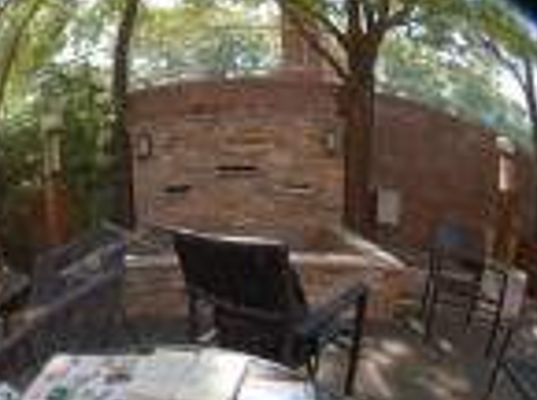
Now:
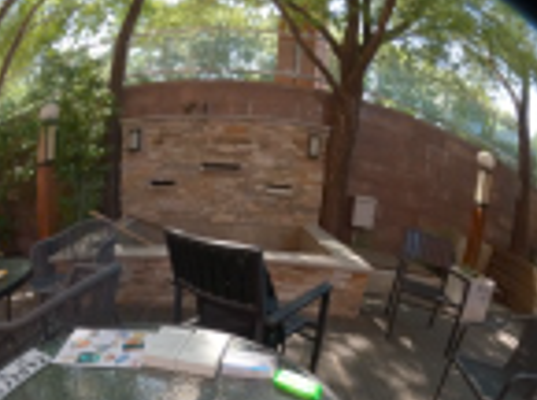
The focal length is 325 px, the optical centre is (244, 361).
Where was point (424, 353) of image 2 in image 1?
[464, 356]
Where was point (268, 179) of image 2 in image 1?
[287, 179]
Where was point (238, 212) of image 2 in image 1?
[259, 215]
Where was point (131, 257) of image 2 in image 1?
[145, 267]
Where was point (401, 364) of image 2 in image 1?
[442, 370]
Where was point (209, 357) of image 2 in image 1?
[218, 392]
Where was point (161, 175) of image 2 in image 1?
[175, 181]
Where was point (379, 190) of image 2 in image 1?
[401, 184]
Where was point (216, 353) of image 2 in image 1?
[229, 386]
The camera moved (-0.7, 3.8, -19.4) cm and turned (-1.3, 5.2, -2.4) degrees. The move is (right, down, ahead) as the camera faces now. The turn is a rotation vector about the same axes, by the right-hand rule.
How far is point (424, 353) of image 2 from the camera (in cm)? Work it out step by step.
Same point in image 1: (464, 356)
Lens distortion: too large to triangulate
Depth by eye ≈ 224.2 cm
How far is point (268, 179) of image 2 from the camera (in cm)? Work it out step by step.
Same point in image 1: (287, 179)
Lens distortion: too large to triangulate
Depth by eye ≈ 357.8 cm
